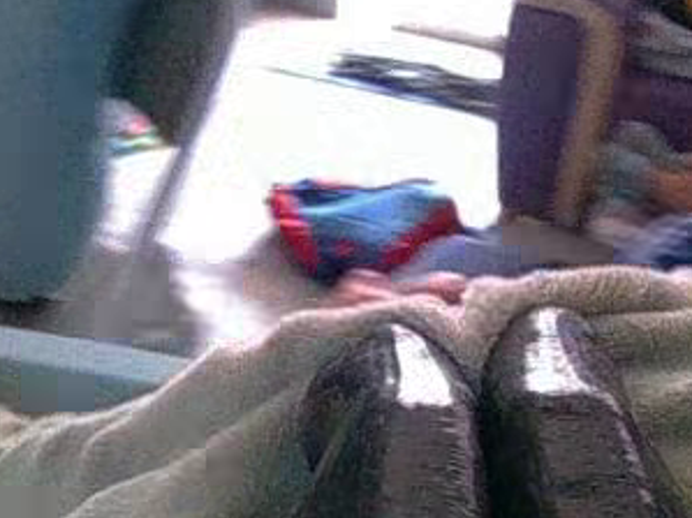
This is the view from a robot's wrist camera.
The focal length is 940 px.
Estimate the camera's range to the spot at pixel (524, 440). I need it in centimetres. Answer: About 7.1 cm.
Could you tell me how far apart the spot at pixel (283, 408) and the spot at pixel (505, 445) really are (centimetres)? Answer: About 4.4 cm.
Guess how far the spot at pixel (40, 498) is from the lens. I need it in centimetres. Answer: About 13.9 cm.
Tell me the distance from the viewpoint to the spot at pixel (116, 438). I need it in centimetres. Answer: About 13.6 cm.
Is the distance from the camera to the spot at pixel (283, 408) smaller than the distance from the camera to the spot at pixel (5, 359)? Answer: Yes.
